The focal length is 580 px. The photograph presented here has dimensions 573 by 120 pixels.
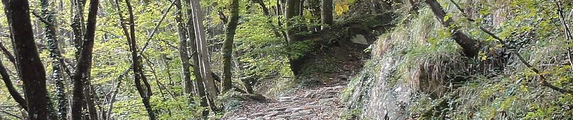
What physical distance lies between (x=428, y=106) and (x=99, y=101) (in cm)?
797

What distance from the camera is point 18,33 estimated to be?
157 inches

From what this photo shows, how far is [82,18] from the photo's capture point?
6.81 m

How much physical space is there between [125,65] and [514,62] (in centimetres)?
799

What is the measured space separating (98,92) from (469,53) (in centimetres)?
1083

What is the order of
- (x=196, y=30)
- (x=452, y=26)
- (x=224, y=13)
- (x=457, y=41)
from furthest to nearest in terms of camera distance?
(x=224, y=13), (x=196, y=30), (x=457, y=41), (x=452, y=26)

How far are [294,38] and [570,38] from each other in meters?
10.1

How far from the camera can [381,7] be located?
1529cm

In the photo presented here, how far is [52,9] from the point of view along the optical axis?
7.62 metres

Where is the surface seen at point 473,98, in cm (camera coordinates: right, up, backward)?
(170, -35, -553)

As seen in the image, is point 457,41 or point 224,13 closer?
point 457,41

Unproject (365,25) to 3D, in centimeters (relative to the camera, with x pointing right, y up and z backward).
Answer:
(198, 90, -1510)

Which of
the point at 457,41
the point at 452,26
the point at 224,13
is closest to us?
the point at 452,26

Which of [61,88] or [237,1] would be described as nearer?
[61,88]

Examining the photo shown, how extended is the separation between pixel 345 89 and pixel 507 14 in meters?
4.03

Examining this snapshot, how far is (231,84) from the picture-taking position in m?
13.1

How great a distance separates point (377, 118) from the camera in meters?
6.63

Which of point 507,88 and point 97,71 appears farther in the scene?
point 97,71

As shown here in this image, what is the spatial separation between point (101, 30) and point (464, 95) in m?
7.18

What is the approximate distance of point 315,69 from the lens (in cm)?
1392

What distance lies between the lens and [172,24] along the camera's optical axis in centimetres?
1575

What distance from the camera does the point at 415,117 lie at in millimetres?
6043

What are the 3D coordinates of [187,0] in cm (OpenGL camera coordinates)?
(-214, 129, -1224)
